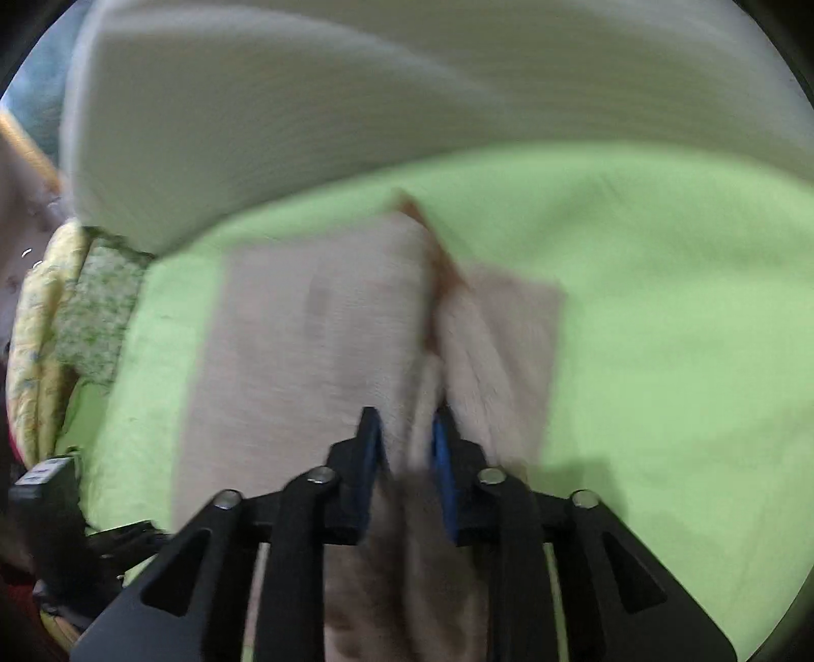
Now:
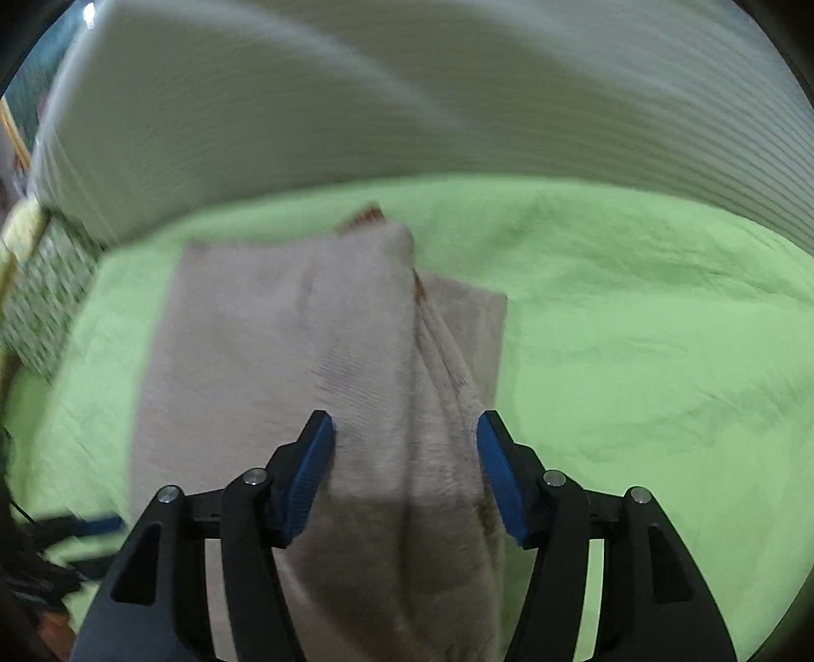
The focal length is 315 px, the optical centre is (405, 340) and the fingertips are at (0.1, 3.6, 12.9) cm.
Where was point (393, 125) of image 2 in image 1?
[417, 104]
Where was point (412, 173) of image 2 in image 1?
[449, 153]
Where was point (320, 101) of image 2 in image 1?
[334, 90]
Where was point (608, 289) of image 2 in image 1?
[677, 277]
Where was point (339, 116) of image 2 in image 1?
[358, 102]
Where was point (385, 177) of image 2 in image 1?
[420, 160]
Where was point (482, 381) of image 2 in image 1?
[531, 388]
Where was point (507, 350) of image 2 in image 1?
[565, 352]
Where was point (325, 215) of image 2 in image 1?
[360, 207]
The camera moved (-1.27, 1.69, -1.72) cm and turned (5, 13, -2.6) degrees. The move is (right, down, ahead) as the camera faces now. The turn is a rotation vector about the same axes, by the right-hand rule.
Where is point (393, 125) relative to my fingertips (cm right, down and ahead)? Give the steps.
Match in image 1: (417, 104)
Lens distortion: too large to triangulate
Depth by eye ~ 17.6 cm
Right of the camera ~ -0.8 cm
Down from the camera ~ -14.5 cm
Offset = (right, down, depth) - fingertips = (-0.8, -14.5, 17.6) - (0.1, 3.6, 12.9) = (-0.9, -18.1, 4.7) cm
Is that point where the fingertips would close? no
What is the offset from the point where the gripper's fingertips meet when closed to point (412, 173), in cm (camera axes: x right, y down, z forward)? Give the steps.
Match in image 1: (449, 153)
Lens distortion: too large to triangulate
Depth by eye ~ 20.8 cm
Right of the camera ~ 0.5 cm
Down from the camera ~ -12.2 cm
Offset = (right, down, depth) - fingertips = (0.5, -12.2, 20.8) - (0.1, 3.6, 12.9) = (0.4, -15.8, 7.9) cm
Is that point where the fingertips would close? no
